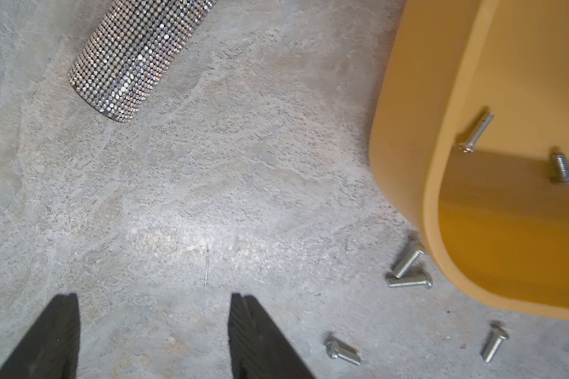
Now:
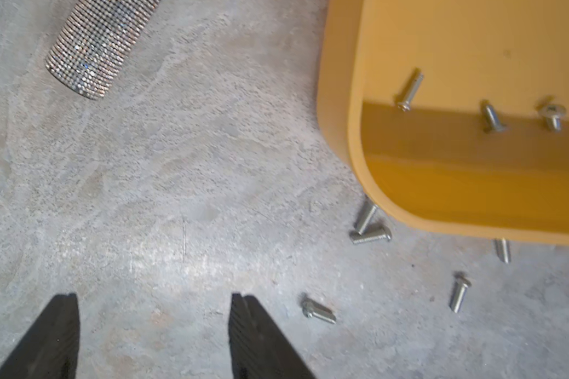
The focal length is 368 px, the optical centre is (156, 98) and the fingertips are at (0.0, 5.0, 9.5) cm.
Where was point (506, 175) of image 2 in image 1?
out of view
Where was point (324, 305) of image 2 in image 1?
[349, 345]
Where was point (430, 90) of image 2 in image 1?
[496, 131]
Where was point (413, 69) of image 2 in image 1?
[482, 108]
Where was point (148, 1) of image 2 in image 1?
[196, 16]
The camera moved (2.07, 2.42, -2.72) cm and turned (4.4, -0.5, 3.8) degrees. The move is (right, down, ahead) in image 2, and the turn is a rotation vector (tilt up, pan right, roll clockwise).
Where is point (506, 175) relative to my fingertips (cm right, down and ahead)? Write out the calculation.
Match in image 1: out of view, so can't triangulate
Estimated depth: about 22.3 cm
Right of the camera: about 21.3 cm
Down from the camera: about 4.4 cm
From the fingertips = (right, down, depth) - fingertips = (21.3, 4.4, 22.3) - (0.0, 5.0, 9.5) = (21.3, -0.6, 12.8) cm
Is that point where the fingertips would close? no
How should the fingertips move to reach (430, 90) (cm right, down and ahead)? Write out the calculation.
Match in image 1: (496, 131)
Lens distortion: small
Without the rotation = (496, 131) rotated by (-4.4, 0.5, -3.8) degrees = (507, 137)
Shift in x = 507 - 430 = 77 px
Pixels from centre = 507 - 156 = 351 px
Depth = (focal length * move right - pixels from centre * move ahead) / shift = (368 * 2.07 - 351 * (-2.72)) / 77 = (761.76 - (-954.72)) / 77 = 1716.48 / 77 = 22.3 cm
Right of the camera = (x - centre x) * depth / focal length = (430 - 156) * 22.3 / 368 = 16.6 cm
Down from the camera = (y - centre y) * depth / focal length = (90 - 98) * 22.3 / 368 = -0.5 cm
From the fingertips = (right, down, depth) - fingertips = (16.6, -0.5, 22.3) - (0.0, 5.0, 9.5) = (16.6, -5.5, 12.8) cm
Is that point where the fingertips would close? no
